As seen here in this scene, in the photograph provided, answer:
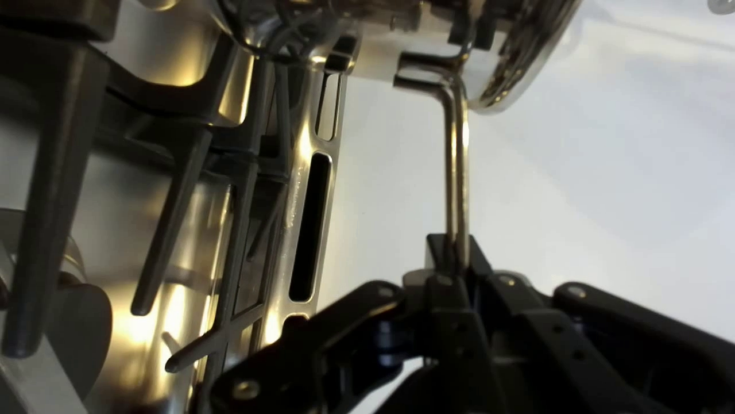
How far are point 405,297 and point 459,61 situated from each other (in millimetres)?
72

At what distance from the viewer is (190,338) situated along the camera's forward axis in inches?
13.11

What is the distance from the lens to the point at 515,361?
0.310ft

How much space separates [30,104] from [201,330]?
270mm

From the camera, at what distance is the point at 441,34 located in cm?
11.8

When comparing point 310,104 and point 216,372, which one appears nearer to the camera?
point 216,372

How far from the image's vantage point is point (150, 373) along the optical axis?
315 mm

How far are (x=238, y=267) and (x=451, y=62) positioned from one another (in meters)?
0.177

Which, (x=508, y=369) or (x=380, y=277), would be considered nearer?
(x=508, y=369)

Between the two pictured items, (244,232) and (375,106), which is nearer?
(244,232)

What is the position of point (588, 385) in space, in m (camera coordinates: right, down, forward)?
(0.039, 0.032, 0.076)

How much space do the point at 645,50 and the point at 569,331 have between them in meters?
0.502

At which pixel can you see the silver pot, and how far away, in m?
(402, 31), 0.119 m

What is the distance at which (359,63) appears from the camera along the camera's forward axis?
132 mm

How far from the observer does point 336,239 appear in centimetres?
42.3

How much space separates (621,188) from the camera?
448mm

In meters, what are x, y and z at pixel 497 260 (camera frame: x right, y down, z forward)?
(0.131, 0.054, 0.436)

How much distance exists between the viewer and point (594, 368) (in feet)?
0.267
